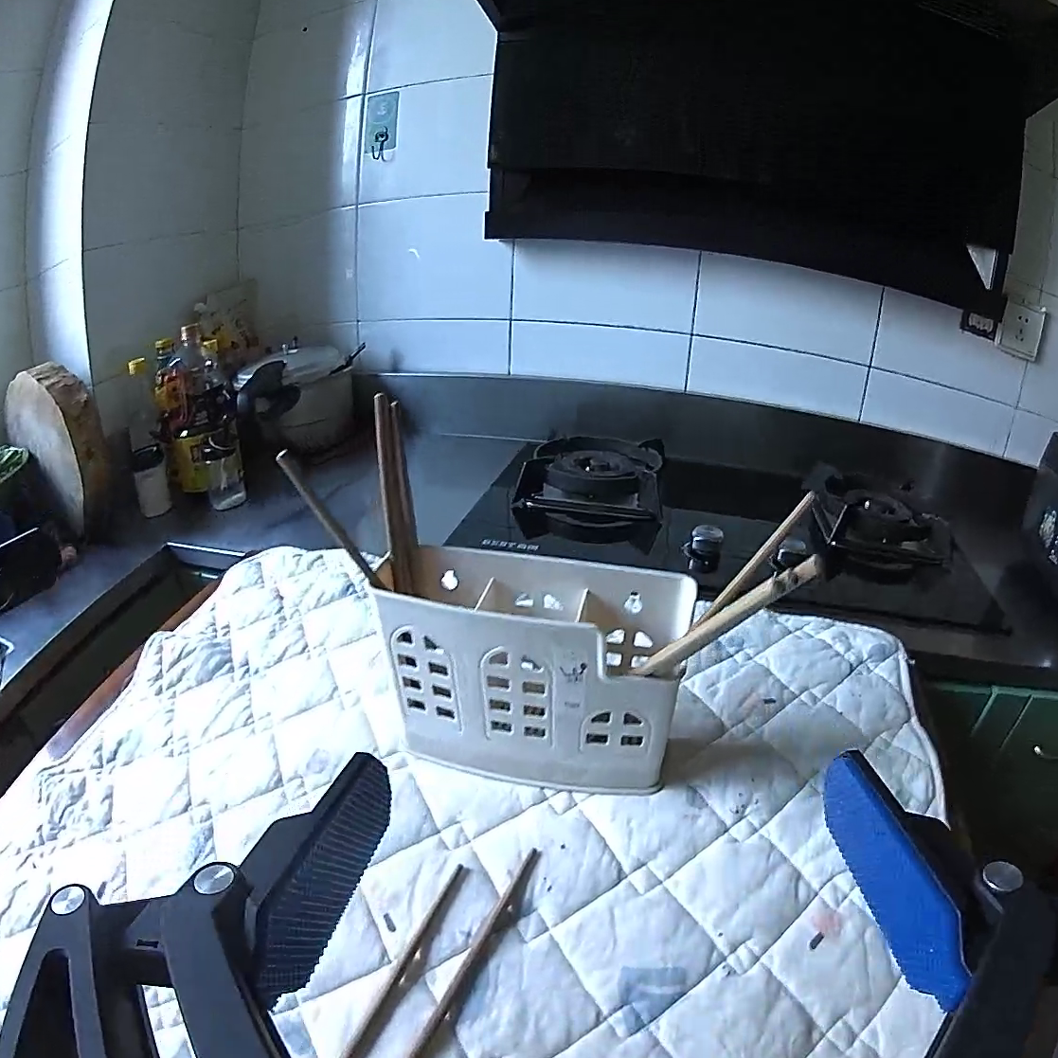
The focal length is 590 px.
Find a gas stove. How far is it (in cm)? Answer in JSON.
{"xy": [601, 500], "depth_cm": 80.7}
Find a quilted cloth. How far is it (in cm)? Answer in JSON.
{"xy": [690, 1005], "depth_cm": 26.2}
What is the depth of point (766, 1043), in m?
0.240
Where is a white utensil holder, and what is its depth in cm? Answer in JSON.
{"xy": [511, 654], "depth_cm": 33.1}
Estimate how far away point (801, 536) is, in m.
0.796
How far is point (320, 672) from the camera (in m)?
0.468
